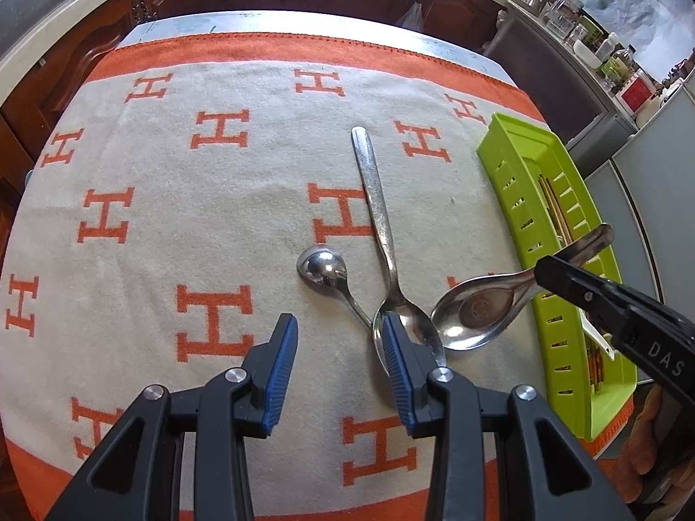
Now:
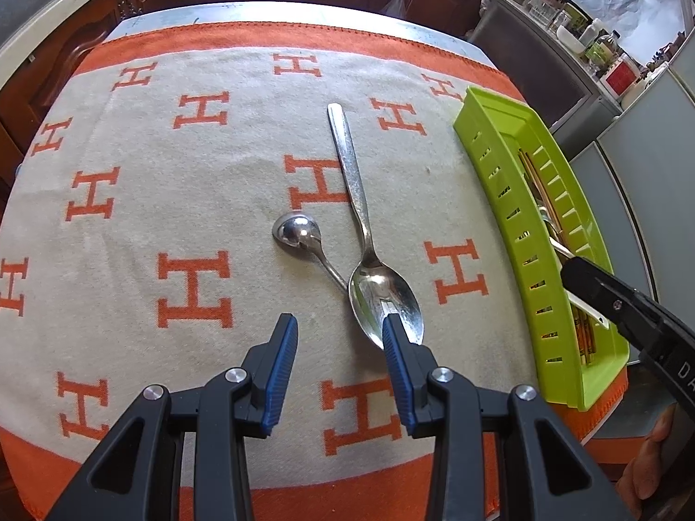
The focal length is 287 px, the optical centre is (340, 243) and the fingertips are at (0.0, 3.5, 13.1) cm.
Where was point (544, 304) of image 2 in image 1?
[560, 338]
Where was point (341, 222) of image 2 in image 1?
[366, 258]
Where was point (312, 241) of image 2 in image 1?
[337, 276]
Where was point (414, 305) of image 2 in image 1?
[437, 343]
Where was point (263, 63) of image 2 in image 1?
[284, 79]
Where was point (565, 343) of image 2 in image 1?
[577, 376]
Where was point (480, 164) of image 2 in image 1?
[504, 194]
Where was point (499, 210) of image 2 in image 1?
[521, 242]
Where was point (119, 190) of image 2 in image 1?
[134, 213]
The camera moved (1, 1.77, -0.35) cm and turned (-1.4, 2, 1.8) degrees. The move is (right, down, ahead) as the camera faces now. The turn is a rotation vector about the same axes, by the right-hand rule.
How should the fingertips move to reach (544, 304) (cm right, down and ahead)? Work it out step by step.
In image 1: (560, 338)
Lens distortion: too large to triangulate
Depth by eye ≈ 17.4 cm
Right of the camera ≈ 15.5 cm
Down from the camera ≈ 4.6 cm
Offset = (right, down, depth) - fingertips = (15.5, 4.6, 17.4) - (0.0, 3.5, 13.1) = (15.5, 1.1, 4.3) cm
Would the fingertips close on that exact spot? no
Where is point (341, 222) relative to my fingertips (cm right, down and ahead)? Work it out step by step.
In image 1: (366, 258)
Lens distortion: small
Without the rotation = (366, 258) rotated by (1.4, -2, -1.8) degrees = (356, 250)
Shift in y = 250 - 222 = 28 px
Pixels from centre = 250 - 243 = 7 px
Depth = (focal length * move down - pixels from centre * move ahead) / shift = (287 * 1.77 - 7 * (-0.35)) / 28 = (507.99 - (-2.45)) / 28 = 510.44 / 28 = 18.2 cm
Right of the camera = (x - centre x) * depth / focal length = (341 - 340) * 18.2 / 287 = 0.1 cm
Down from the camera = (y - centre y) * depth / focal length = (222 - 243) * 18.2 / 287 = -1.3 cm
Offset = (right, down, depth) - fingertips = (0.1, -1.3, 18.2) - (0.0, 3.5, 13.1) = (0.1, -4.8, 5.1) cm
Would the fingertips close on that exact spot? no
